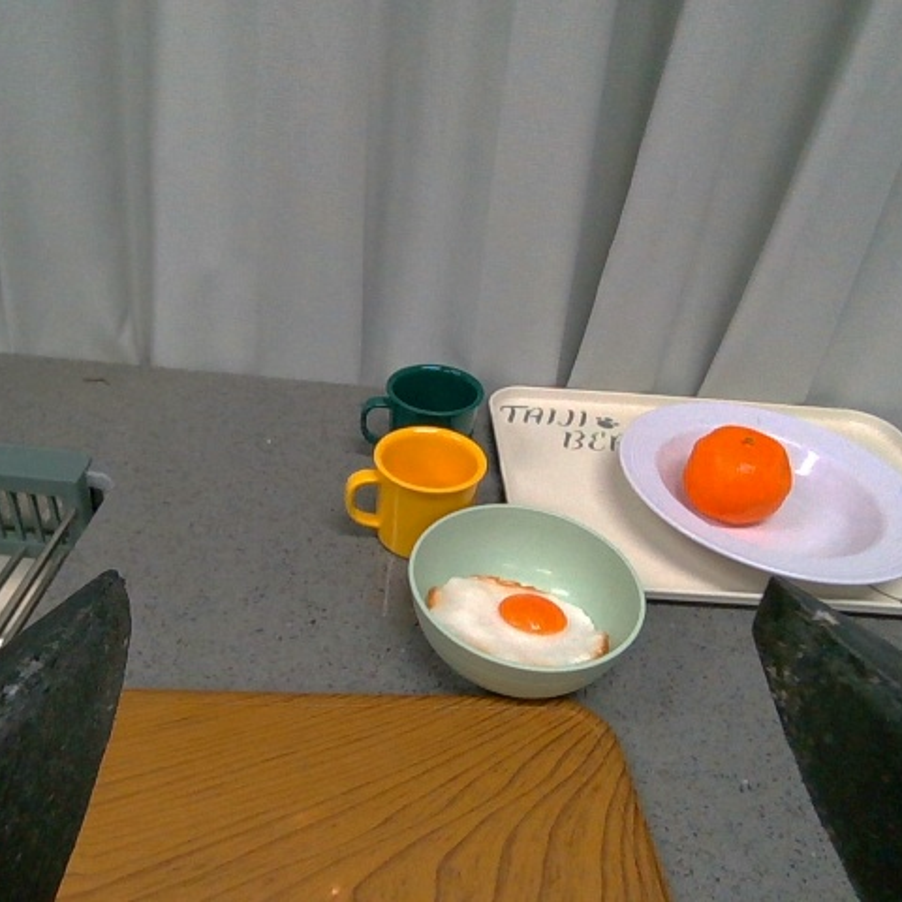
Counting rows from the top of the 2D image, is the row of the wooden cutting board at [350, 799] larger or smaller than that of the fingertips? The row number is larger for the wooden cutting board at [350, 799].
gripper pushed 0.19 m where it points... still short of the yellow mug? Yes.
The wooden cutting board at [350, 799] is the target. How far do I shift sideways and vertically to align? That's 0.018 m to the left and 0.254 m down.
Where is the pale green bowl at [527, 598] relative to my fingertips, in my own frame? Looks like 0.089 m to the right, 0.238 m down and 0.281 m forward.
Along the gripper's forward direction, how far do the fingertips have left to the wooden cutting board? 0.152 m.
